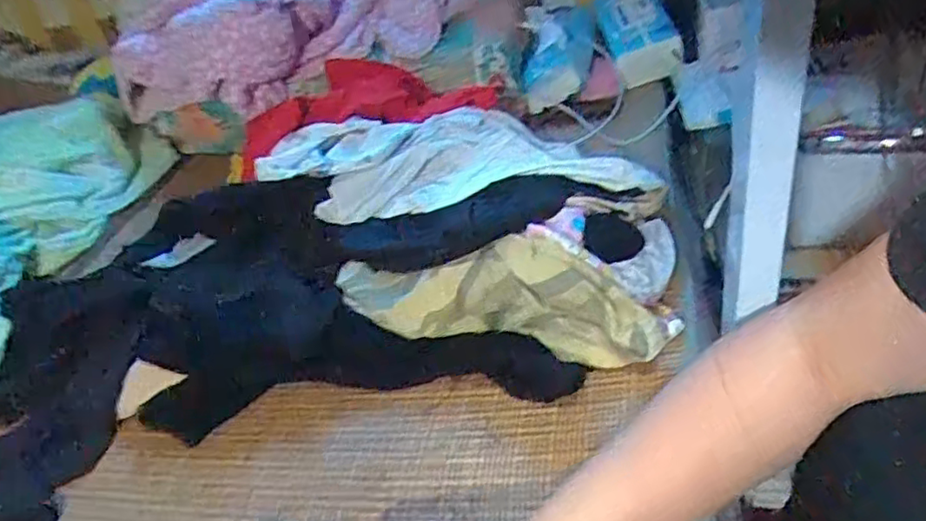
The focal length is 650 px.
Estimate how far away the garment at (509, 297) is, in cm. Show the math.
Opposite edges: (338, 273), (683, 325)
True span ≈ 31.3 cm
Span in the image = √((683 − 338)² + (325 − 273)²) = 349 px
Distance from the camera = focal length × true span / span in the image = 650 × 31.3 / 349 = 58.3 cm
